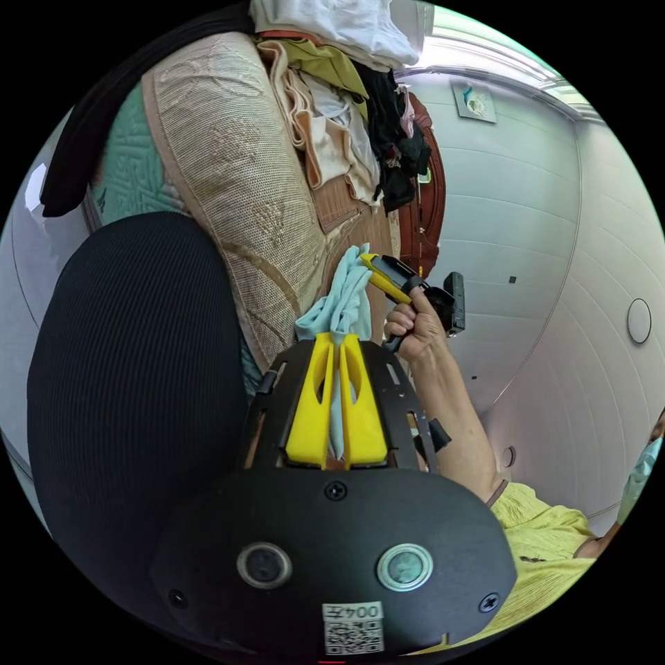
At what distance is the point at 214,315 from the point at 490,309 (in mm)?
3838

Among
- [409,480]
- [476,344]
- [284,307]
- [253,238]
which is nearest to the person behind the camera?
[409,480]

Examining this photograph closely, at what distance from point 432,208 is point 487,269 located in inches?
50.70

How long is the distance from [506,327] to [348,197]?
3829 mm

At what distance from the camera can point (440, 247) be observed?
2525 millimetres

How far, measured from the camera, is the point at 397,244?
2.588 meters

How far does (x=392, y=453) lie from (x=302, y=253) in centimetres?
21.8

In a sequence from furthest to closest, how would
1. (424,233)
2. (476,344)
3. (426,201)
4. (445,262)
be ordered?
(476,344) → (445,262) → (424,233) → (426,201)

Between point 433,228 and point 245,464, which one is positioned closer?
point 245,464

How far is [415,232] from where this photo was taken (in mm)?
2360

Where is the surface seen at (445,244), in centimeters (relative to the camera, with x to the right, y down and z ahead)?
(166.1, -142.9, 245.9)

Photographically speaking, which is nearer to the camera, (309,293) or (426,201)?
(309,293)

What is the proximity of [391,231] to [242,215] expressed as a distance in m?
2.797

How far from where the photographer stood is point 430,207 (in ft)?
6.733

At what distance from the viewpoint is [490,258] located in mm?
2254

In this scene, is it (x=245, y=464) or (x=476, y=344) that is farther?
(x=476, y=344)

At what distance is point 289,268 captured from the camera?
20.6cm

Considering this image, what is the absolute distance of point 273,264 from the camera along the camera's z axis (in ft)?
0.632

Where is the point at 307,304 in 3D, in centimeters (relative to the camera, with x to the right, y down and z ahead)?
(-3.6, -4.7, 25.7)

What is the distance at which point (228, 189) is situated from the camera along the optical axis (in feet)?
0.449

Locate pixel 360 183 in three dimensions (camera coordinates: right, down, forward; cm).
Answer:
(10.3, -62.9, 64.2)

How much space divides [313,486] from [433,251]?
10.265 feet

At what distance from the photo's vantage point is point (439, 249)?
2.559 metres
